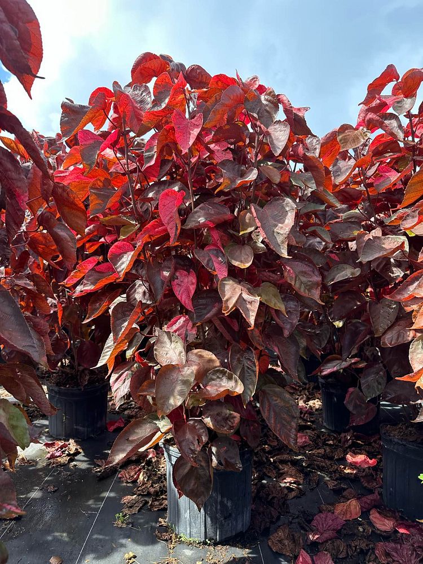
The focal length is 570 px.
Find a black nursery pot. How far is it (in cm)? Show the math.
Location: (216, 507)
Opposite edges: (167, 514), (251, 493)
Span in the image = √((251 − 167)² + (514 − 493)²) = 87 px
Physical span ≈ 28.3 cm
Depth = focal length × physical span ÷ span in the image = 570 × 28.3 ÷ 87 = 185.4 cm
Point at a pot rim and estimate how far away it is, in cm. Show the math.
Location: (78, 388)
Opposite edges: (47, 388), (108, 386)
Span in the image = √((108 − 47)² + (388 − 386)²) = 61 px
Physical span ≈ 29.0 cm
Depth = focal length × physical span ÷ span in the image = 570 × 29.0 ÷ 61 = 271.0 cm
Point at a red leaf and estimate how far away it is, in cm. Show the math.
Location: (280, 413)
Opposite edges: (268, 384), (296, 449)
Span in the image = √((296 − 268)² + (449 − 384)²) = 71 px
Physical span ≈ 20.7 cm
Depth = focal length × physical span ÷ span in the image = 570 × 20.7 ÷ 71 = 166.2 cm
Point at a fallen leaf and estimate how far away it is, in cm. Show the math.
Location: (325, 527)
Opposite edges: (309, 538), (339, 517)
Span in the image = √((339 − 309)² + (538 − 517)²) = 37 px
Physical span ≈ 12.7 cm
Depth = focal length × physical span ÷ span in the image = 570 × 12.7 ÷ 37 = 195.6 cm
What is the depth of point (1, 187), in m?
1.181
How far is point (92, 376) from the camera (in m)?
2.728
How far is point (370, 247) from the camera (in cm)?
175.7
